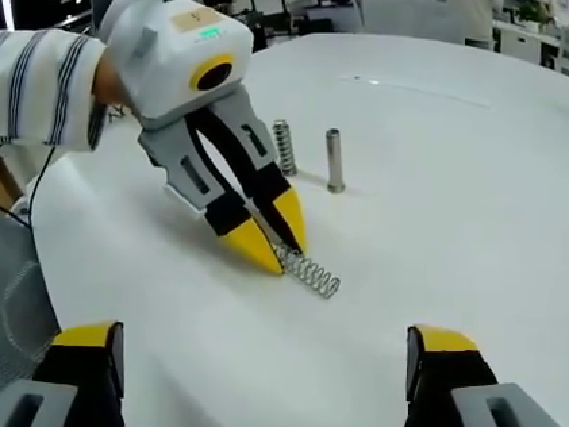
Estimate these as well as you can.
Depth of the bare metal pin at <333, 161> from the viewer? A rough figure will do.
Around 24 cm
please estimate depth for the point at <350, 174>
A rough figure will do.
Around 28 cm
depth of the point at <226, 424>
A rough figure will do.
Around 13 cm
